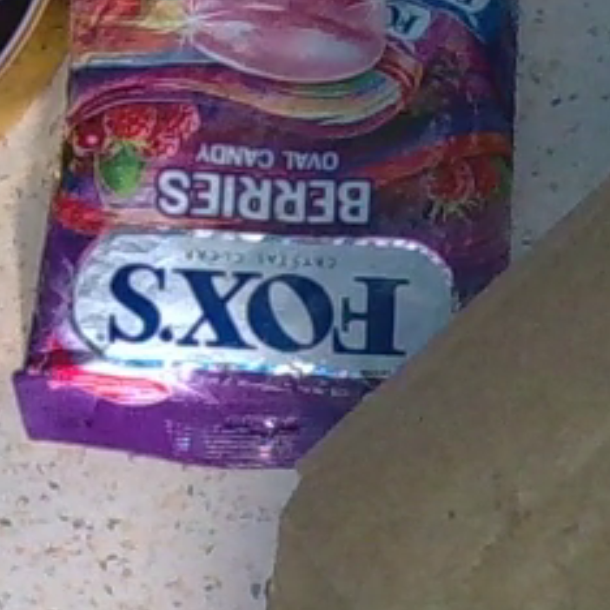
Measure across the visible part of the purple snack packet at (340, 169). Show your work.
Physical size ≈ 11.4 cm
Edge pixels: (65, 140), (508, 187)
Size in pixels = √((508 − 65)² + (187 − 140)²) = 445 px
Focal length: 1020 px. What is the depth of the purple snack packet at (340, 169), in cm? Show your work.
Distance from the camera = focal length × physical size / size in pixels = 1020 × 11.4 / 445 = 26.1 cm
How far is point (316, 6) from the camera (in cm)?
25.4
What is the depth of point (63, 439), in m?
0.278
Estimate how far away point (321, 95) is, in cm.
25.4
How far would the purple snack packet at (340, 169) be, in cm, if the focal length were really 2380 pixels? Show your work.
Distance from the camera = focal length × physical size / size in pixels = 2380 × 11.4 / 445 = 61.0 cm
